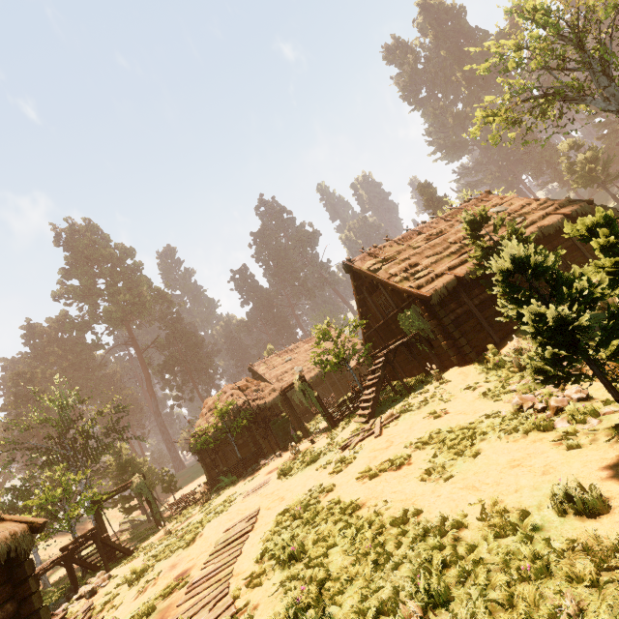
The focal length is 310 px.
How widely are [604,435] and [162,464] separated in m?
77.3

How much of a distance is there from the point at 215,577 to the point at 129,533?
2907 cm

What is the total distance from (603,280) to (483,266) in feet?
30.5

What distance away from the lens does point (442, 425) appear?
31.7ft

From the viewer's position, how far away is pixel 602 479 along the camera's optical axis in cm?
461

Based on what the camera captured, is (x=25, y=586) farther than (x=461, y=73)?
No

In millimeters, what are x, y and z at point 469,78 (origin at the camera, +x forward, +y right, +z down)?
(65938, 34102, -49144)

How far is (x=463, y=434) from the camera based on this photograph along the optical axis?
832cm

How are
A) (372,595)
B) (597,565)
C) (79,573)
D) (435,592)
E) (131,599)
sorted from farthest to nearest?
(79,573)
(131,599)
(372,595)
(435,592)
(597,565)

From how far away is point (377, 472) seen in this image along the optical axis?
325 inches

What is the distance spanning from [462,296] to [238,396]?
60.4ft

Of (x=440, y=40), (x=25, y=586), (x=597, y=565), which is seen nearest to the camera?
(x=597, y=565)

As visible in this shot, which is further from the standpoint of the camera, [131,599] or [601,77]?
[601,77]

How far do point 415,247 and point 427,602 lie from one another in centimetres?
1691

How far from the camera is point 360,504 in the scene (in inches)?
273

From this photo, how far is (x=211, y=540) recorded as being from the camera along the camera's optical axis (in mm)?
10648

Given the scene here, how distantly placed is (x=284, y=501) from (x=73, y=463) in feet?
79.2

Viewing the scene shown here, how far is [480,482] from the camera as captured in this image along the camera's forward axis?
19.2 ft

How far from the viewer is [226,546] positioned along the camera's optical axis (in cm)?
915

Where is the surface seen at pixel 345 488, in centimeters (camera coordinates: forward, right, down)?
(830, 97, 481)

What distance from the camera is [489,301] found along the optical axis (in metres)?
14.9

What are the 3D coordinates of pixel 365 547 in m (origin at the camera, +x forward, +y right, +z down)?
(5.40, 0.97, 4.16)
